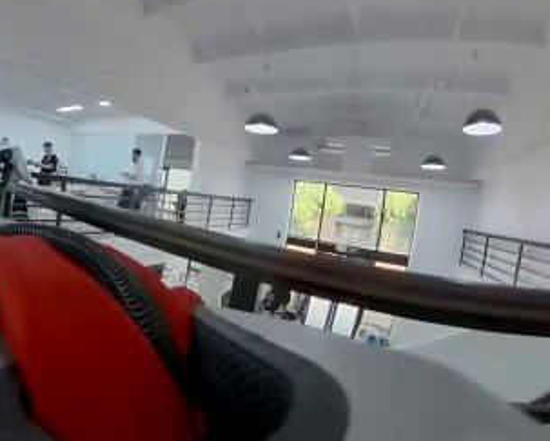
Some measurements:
- How far away from the viewer does the surface at (x=204, y=240) sit (m)?
- approximately 0.66 metres
- Determine whether the surface at (x=102, y=222) is located at a distance greater than 1 metre from the camera.
- no
- Need depth of the surface at (x=402, y=276) from the camera. Use m.
- approximately 0.55 metres
- is the surface at (x=376, y=6) closer than 5.6 metres to the camera
- yes
